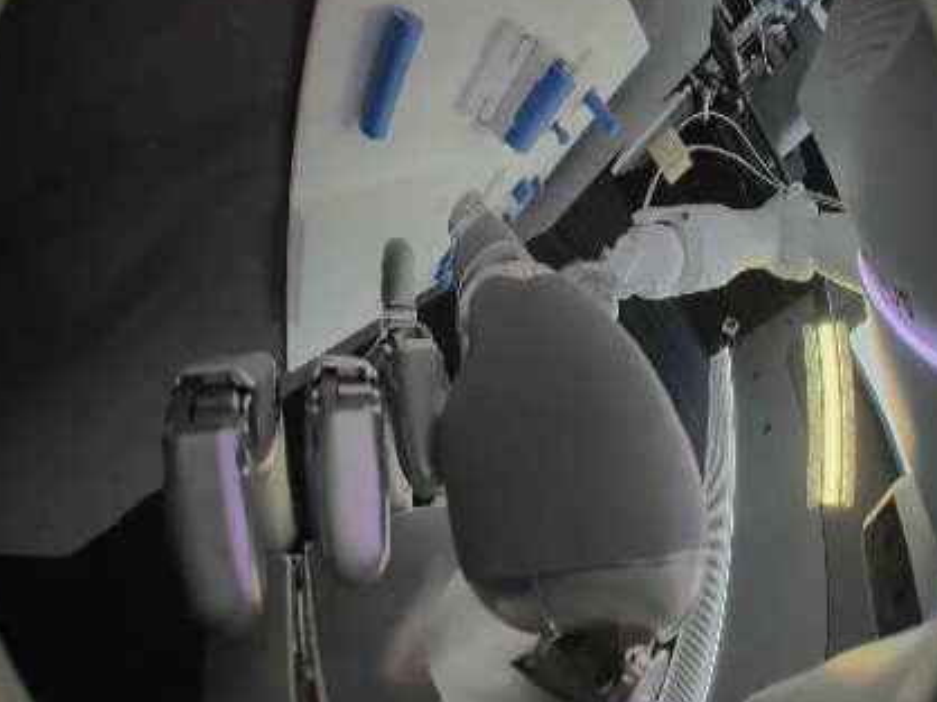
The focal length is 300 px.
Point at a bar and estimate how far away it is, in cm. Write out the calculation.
Pixel: (393, 68)
Endpoints: (367, 135), (407, 12)
Apparent size = sqrt((407 - 367)**2 + (135 - 12)**2) = 129 px
True size ~ 4.9 cm
Depth = focal length * true size / apparent size = 300 * 4.9 / 129 = 11.4 cm
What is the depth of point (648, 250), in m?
0.374
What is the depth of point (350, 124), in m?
0.134
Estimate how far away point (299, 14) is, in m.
0.078
